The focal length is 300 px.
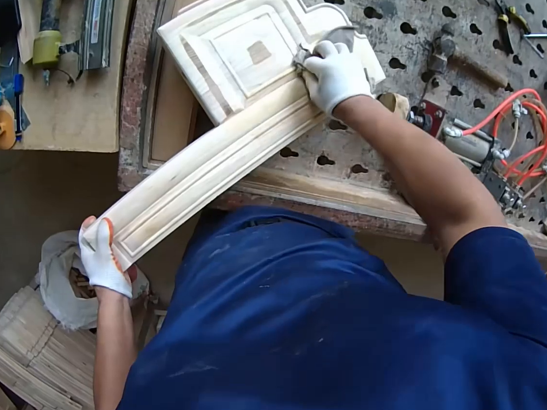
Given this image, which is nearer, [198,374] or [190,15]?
[198,374]

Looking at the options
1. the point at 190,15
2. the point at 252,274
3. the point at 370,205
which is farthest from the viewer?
the point at 370,205

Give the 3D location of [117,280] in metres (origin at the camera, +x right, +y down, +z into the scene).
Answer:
(-0.236, 0.113, 0.396)

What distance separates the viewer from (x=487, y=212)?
25.8cm

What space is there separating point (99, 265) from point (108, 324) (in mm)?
90

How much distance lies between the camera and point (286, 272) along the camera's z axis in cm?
30.1

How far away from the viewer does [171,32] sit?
0.38 m

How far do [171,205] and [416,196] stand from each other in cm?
35.5

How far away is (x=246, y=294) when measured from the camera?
0.28 m

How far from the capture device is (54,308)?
1.07 metres

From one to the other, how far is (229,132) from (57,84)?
374 millimetres

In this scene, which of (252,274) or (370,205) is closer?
(252,274)

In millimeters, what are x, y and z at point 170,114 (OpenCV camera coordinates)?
(-198, -174, 531)

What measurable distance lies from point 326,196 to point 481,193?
369 millimetres

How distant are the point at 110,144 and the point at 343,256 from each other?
451mm

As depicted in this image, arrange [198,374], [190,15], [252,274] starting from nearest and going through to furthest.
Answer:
1. [198,374]
2. [252,274]
3. [190,15]

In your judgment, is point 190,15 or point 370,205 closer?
point 190,15

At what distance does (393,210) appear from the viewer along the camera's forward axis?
0.65 m

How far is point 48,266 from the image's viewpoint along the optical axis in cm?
114.2

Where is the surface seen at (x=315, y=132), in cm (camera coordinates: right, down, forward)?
(9.1, -15.9, 63.8)

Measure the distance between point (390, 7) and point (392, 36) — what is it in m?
0.07

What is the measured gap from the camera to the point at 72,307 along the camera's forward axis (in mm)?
1115

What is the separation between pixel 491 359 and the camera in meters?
0.13
